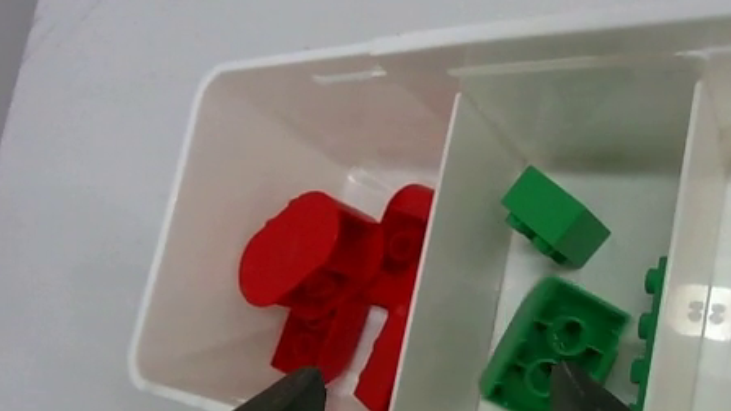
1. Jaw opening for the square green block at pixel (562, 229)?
Roughly 2.3 centimeters.
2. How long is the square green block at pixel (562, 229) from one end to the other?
It measures roughly 4.1 centimeters.
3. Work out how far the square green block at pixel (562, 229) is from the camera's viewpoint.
About 23.9 centimeters.
